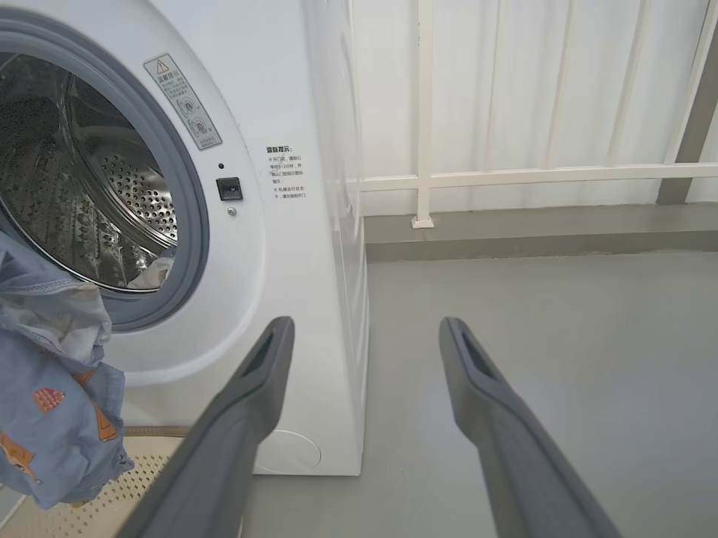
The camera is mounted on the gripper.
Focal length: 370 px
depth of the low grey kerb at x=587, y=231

around 1.059 m

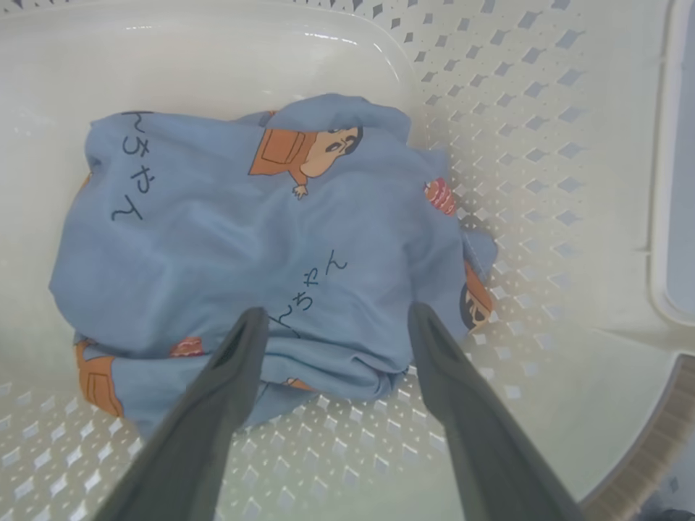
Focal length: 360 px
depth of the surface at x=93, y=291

around 0.141 m

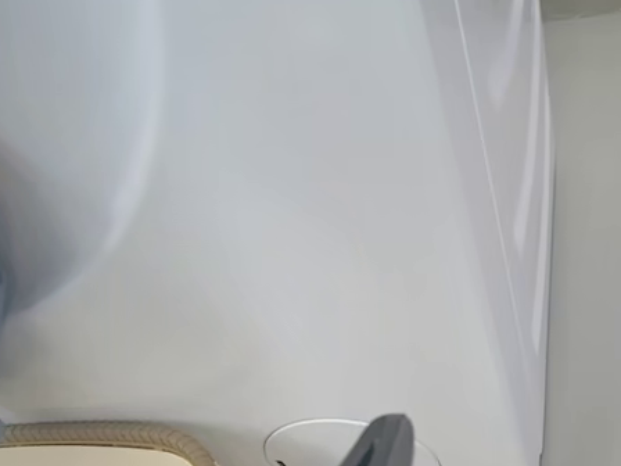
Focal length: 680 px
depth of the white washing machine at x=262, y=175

around 0.262 m

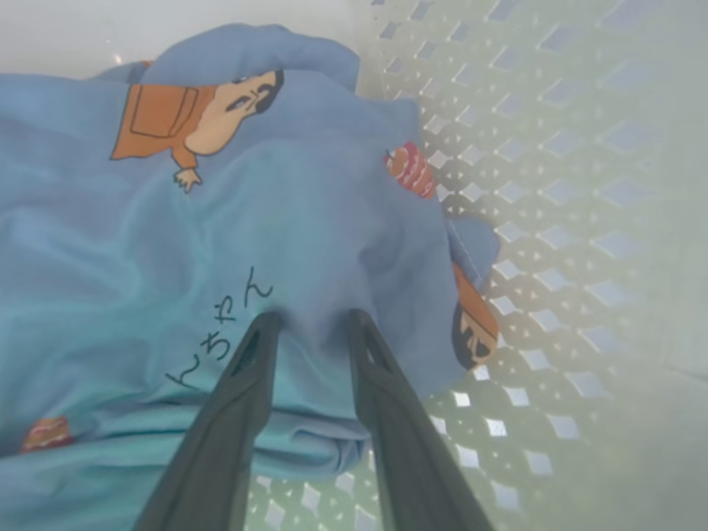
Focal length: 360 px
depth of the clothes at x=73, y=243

around 0.084 m

